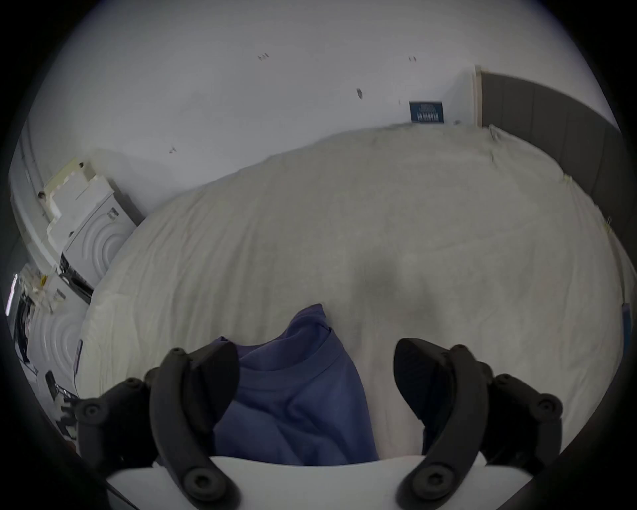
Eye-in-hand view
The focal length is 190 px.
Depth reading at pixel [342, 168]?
Roughly 43.2 cm

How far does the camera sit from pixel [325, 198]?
Roughly 35.4 cm

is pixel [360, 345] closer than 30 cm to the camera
Yes

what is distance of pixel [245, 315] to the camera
Roughly 22.6 cm

